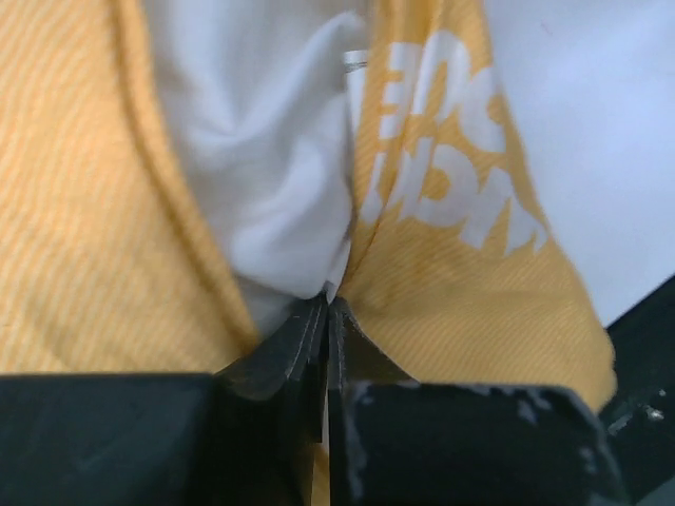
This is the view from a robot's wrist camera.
Prompt: Report the depth value at the spot at pixel (647, 354). (Unit: inches)
Response: 13.1 inches

Prompt: Report the depth value at the spot at pixel (61, 443). (Unit: inches)
Response: 1.2 inches

Prompt: Report the depth value at the spot at pixel (283, 368). (Unit: inches)
Response: 3.2 inches

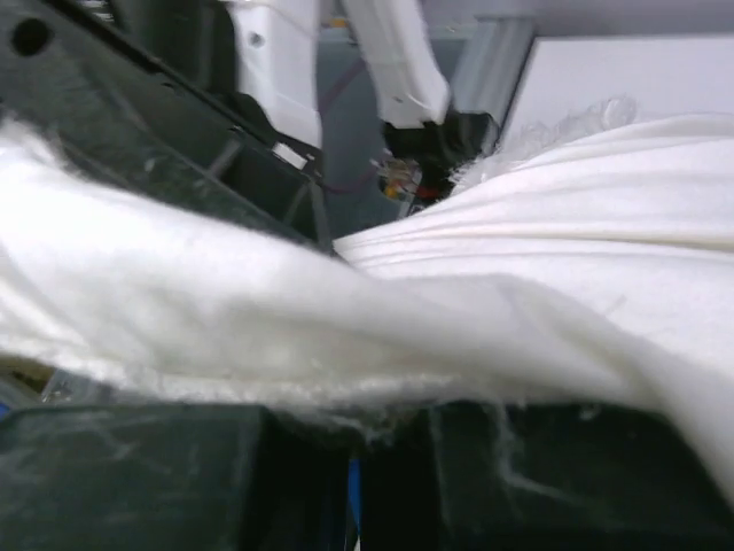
Prompt: Report the depth value at the spot at pixel (373, 179). (Unit: inches)
Response: 26.5 inches

Prompt: Report the depth value at the spot at pixel (212, 305). (Unit: inches)
Response: 2.2 inches

Prompt: Report the depth value at the spot at pixel (170, 127). (Unit: inches)
Response: 4.5 inches

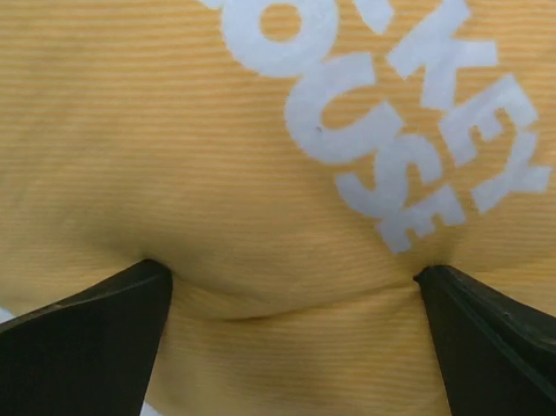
Prompt: Report the depth value at the spot at pixel (150, 238). (Unit: inches)
Response: 5.4 inches

Prompt: Report the depth value at the spot at pixel (265, 370). (Unit: inches)
Response: 5.8 inches

Prompt: Report the depth value at the spot at pixel (34, 209). (Unit: inches)
Response: 5.4 inches

